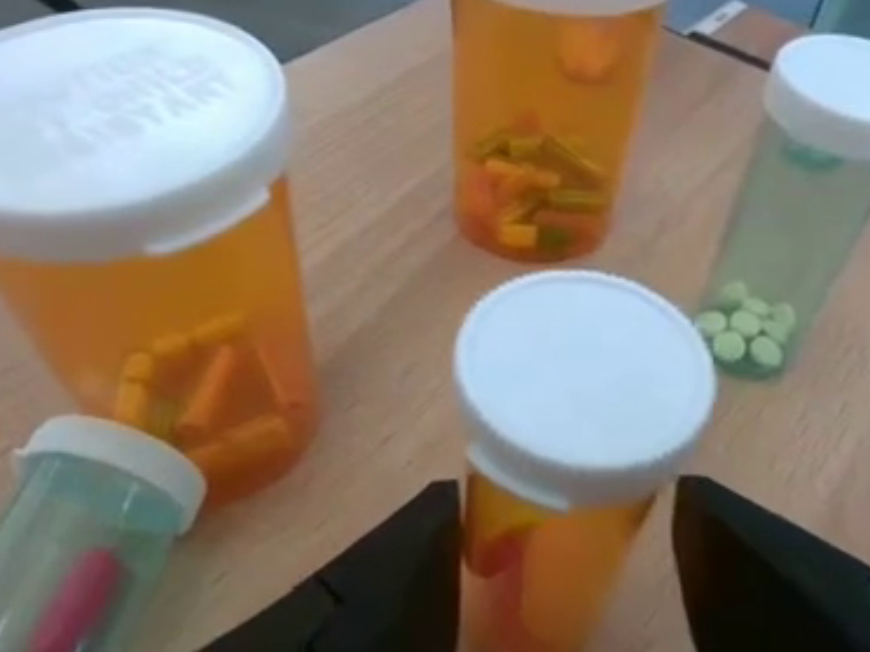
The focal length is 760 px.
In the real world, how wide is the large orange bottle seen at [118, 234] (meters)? 0.042
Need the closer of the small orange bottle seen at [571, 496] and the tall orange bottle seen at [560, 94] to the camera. small orange bottle
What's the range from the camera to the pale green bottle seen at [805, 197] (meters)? 0.124
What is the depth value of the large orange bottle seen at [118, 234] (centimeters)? 8.2
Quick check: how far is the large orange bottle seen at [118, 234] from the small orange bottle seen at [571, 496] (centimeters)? 5.6
